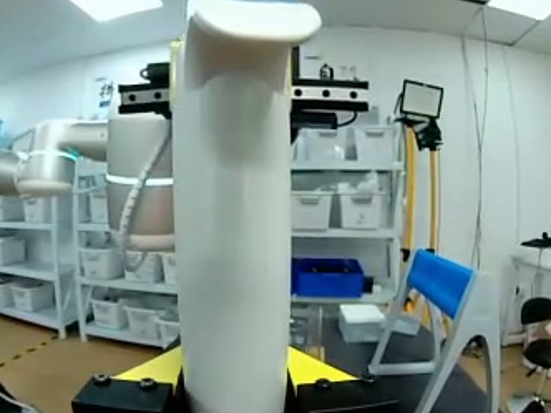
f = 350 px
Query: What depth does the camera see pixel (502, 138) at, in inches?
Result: About 100.6in from the camera.
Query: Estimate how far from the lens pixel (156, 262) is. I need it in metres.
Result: It's about 2.347m away.
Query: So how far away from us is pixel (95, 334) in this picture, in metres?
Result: I'd say 2.390m.
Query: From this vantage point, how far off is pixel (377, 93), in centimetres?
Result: I'd say 266.3cm.
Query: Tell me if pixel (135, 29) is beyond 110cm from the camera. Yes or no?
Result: yes
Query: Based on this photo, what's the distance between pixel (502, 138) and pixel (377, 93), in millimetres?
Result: Estimated: 1195mm.
